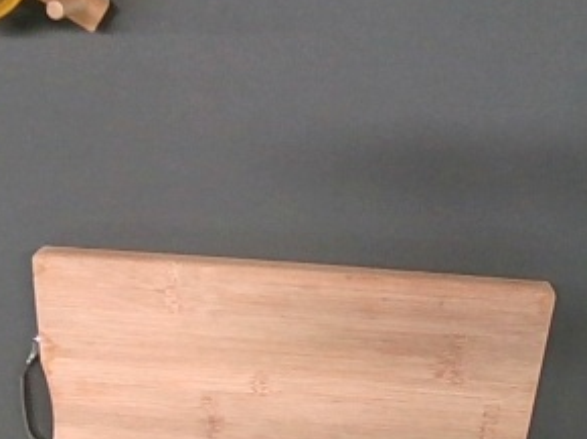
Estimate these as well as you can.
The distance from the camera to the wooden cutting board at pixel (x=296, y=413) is 51.8 cm.
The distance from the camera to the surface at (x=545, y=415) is 52.3 cm.
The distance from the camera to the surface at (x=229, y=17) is 45.8 cm.
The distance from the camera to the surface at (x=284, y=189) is 48.7 cm.
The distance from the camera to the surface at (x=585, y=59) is 45.5 cm.
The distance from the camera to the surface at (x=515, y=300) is 48.6 cm.
